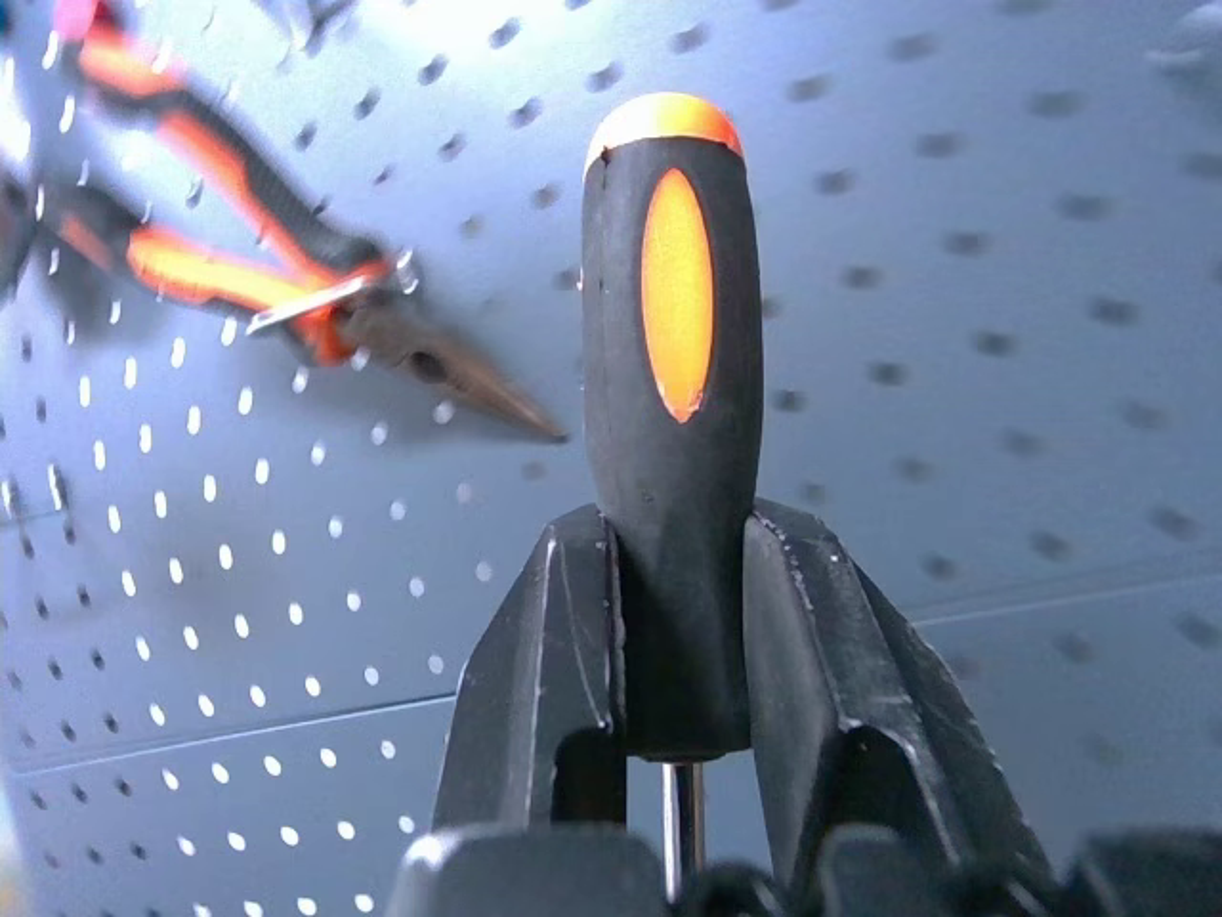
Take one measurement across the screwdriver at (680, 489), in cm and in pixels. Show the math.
Actual span: about 1.9 cm
Opposite edges: (597, 492), (754, 488)
Apparent span = sqrt((754 - 597)^2 + (492 - 488)^2) = 157 px
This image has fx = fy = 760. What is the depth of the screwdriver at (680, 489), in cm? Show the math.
Depth = focal length * actual span / apparent span = 760 * 1.9 / 157 = 9.2 cm
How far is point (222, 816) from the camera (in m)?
0.251
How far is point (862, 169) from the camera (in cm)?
17.3
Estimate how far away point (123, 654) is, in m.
0.260
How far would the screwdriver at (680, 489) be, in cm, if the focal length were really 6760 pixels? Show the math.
Depth = focal length * actual span / apparent span = 6760 * 1.9 / 157 = 81.8 cm
